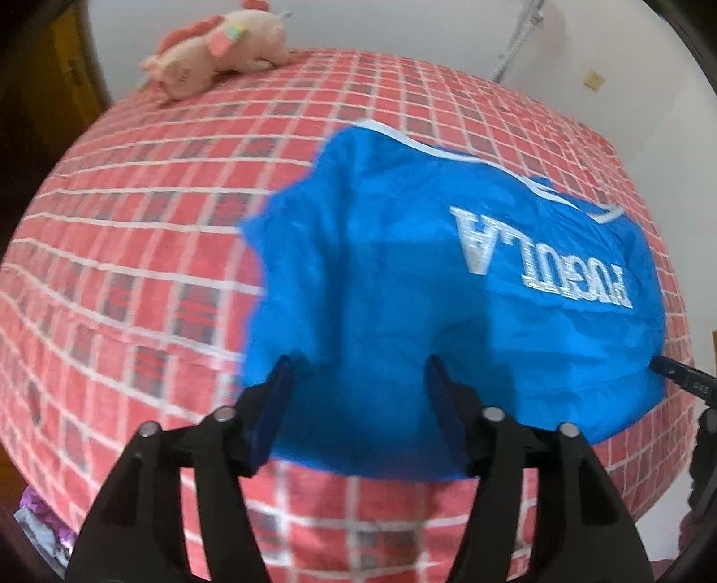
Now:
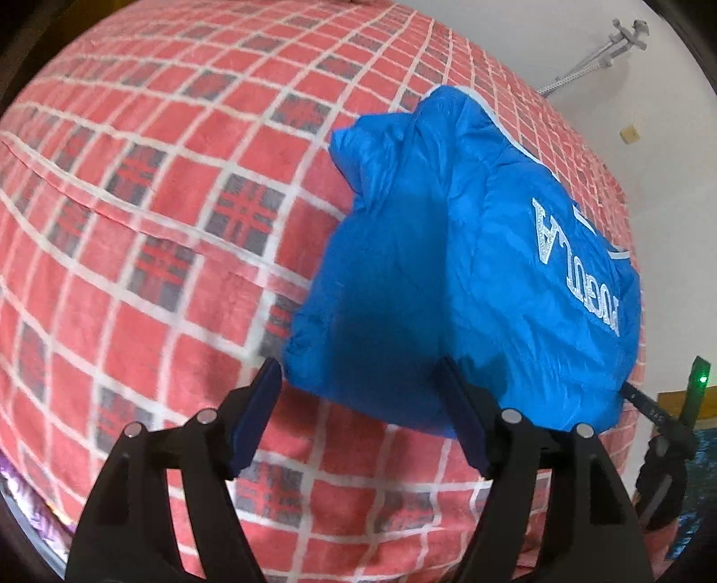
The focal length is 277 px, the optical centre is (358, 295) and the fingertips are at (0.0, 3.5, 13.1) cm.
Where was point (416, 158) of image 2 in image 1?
[293, 229]
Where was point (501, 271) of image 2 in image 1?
[412, 307]
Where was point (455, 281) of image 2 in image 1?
[353, 334]
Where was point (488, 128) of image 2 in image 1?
[394, 153]
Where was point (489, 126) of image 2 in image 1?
[395, 150]
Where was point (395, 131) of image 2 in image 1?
[282, 206]
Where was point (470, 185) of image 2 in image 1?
[371, 226]
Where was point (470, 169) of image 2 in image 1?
[370, 209]
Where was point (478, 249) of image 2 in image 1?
[380, 292]
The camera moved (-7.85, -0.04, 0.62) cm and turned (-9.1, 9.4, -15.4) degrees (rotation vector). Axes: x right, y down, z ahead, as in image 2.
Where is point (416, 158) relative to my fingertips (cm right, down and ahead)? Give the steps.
In image 1: (293, 229)
Lens distortion: large, but it has little effect on this depth
With the camera's turn undone = (293, 229) rotated by (9.1, -9.4, 15.4) degrees = (267, 152)
Disparity in x = 267 - 416 = -149 px
Pixels from centre = 267 - 358 = -91 px
Depth = (focal length · move right - pixels from centre · move ahead) / disparity = (277 · (-7.85) - (-91) · 0.62) / (-149) = (-2174.45 - (-56.42)) / (-149) = -2118.03 / (-149) = 14.2 cm
Right of the camera ≈ 3.3 cm
Down from the camera ≈ -7.8 cm
From the fingertips = (right, down, depth) - fingertips = (3.3, -7.8, 14.2) - (0.0, 3.5, 13.1) = (3.3, -11.3, 1.1) cm
Between the fingers? no
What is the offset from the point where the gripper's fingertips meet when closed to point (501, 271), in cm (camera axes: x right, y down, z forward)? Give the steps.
In image 1: (412, 307)
Lens distortion: too large to triangulate
Depth by eye ≈ 15.1 cm
Right of the camera ≈ 8.6 cm
Down from the camera ≈ -1.4 cm
From the fingertips = (right, down, depth) - fingertips = (8.6, -1.4, 15.1) - (0.0, 3.5, 13.1) = (8.6, -4.9, 2.0) cm
Between the fingers? no
